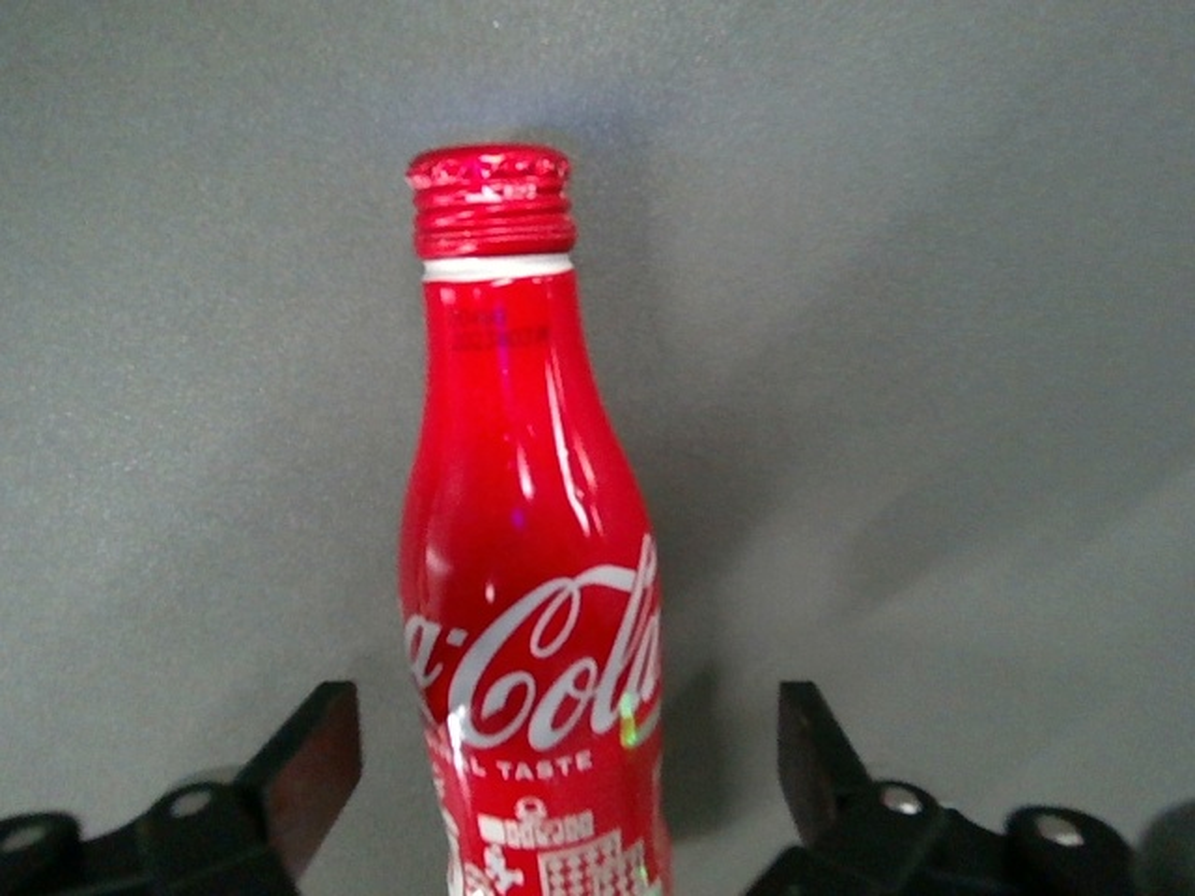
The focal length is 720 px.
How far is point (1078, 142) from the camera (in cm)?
15.4
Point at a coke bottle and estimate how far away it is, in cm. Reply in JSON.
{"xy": [533, 560], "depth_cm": 11.7}
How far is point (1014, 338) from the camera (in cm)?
16.4
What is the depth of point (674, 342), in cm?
15.9
